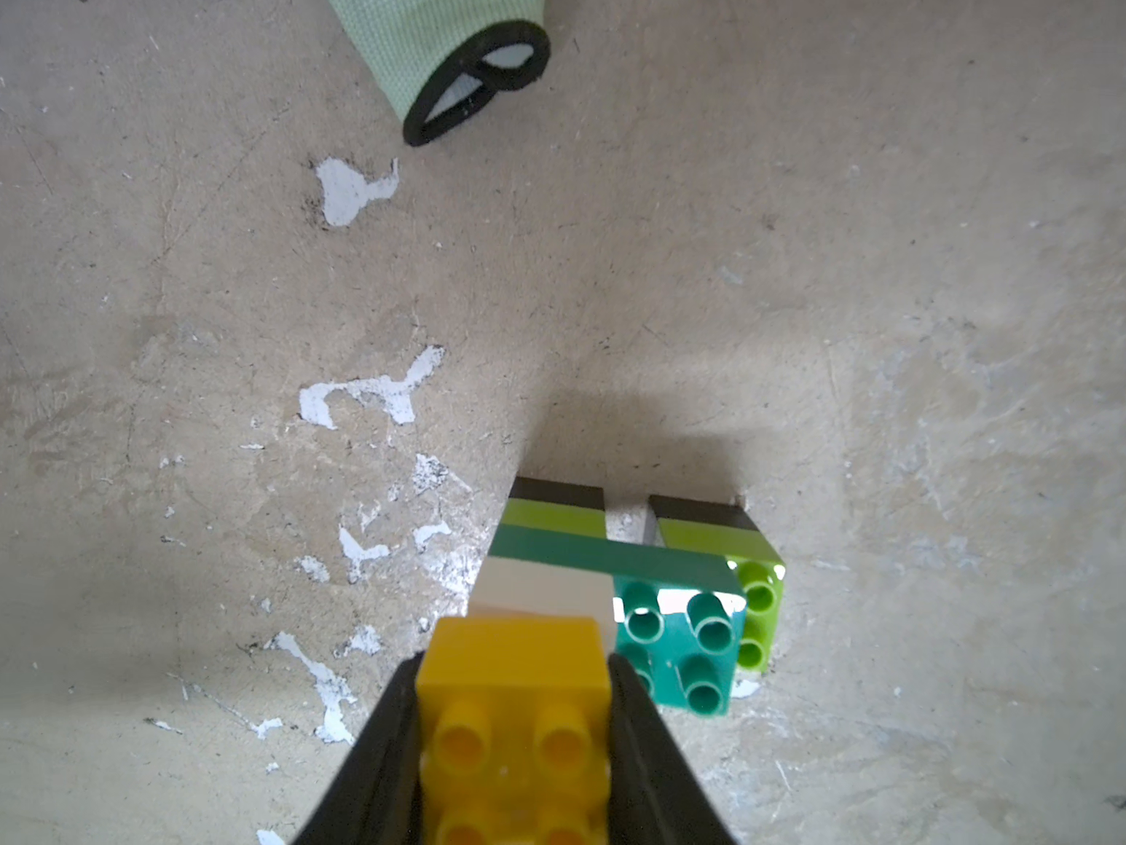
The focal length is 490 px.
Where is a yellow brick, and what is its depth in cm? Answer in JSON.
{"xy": [513, 676], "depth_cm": 7.9}
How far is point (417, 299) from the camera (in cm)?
17.4
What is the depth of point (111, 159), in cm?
18.1
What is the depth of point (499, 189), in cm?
16.3
